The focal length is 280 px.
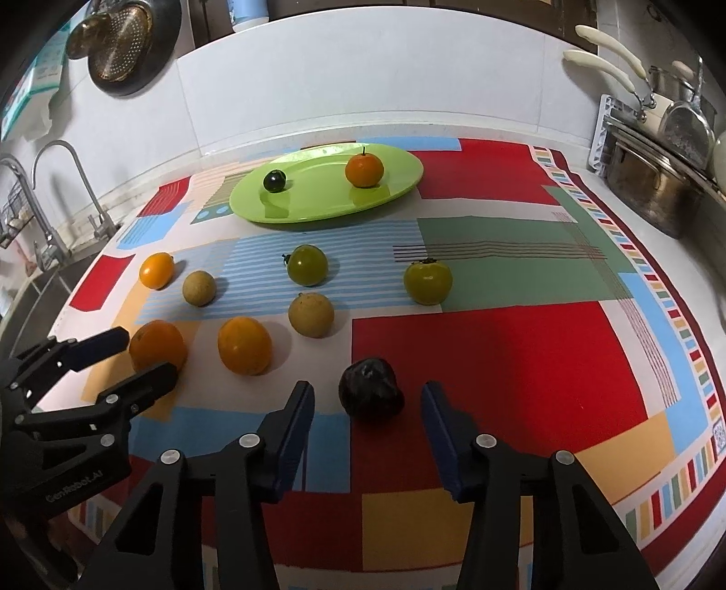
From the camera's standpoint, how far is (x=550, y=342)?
0.145 metres

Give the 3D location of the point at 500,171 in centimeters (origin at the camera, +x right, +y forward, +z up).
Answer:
(17.7, 30.8, 18.8)

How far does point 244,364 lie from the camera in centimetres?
13.3

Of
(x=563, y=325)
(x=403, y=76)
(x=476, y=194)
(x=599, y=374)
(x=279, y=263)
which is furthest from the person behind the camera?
(x=403, y=76)

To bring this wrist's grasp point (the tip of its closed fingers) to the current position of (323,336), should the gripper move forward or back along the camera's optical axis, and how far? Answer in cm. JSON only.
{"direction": "forward", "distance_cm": 3.3}

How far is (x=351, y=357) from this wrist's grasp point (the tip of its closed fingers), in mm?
28

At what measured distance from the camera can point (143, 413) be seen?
13.1 cm

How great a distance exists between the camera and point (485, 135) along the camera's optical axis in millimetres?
350

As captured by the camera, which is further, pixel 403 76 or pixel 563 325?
pixel 403 76

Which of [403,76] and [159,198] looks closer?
[403,76]

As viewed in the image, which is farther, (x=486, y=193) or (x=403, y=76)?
(x=403, y=76)

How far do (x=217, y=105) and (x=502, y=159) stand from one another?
0.450m

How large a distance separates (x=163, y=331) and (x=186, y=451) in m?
0.073

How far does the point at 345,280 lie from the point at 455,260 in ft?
0.271

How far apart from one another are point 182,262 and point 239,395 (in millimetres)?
175

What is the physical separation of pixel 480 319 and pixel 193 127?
20.09 inches

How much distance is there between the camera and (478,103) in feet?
1.058

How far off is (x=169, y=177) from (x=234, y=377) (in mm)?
464

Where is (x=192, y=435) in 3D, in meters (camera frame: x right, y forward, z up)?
(-0.099, 0.124, -0.069)

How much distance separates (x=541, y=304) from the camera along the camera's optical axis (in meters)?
0.165

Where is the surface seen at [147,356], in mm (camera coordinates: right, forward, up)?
(-131, 127, -26)

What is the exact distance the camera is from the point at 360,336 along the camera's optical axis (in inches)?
6.33

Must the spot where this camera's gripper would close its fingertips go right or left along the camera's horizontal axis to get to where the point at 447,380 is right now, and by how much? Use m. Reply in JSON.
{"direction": "right", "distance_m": 0.041}

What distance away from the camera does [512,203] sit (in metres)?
0.254

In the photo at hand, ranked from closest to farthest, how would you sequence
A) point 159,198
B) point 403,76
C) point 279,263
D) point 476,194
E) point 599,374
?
point 599,374, point 279,263, point 476,194, point 403,76, point 159,198

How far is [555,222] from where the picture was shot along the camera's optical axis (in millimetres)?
231

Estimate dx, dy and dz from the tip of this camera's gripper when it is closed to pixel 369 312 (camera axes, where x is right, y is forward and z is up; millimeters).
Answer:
(0, 43, 36)
